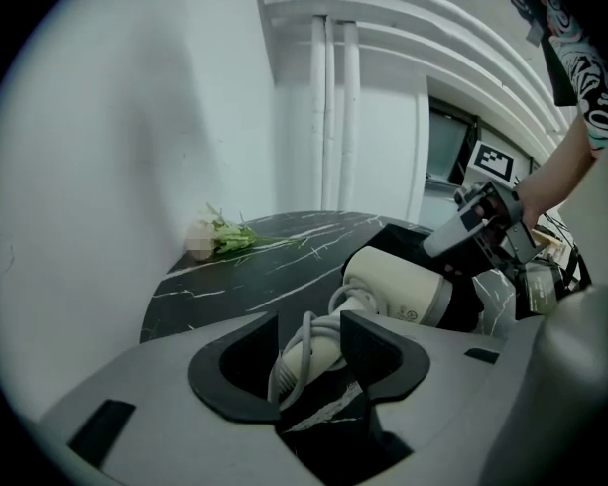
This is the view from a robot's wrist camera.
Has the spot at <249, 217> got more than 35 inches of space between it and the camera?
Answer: No
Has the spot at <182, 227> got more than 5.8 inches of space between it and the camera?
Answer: Yes
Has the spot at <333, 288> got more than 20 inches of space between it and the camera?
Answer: No
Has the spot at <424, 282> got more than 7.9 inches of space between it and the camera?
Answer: No
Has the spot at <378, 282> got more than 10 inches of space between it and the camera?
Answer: No
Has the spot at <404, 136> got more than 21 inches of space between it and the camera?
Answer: Yes
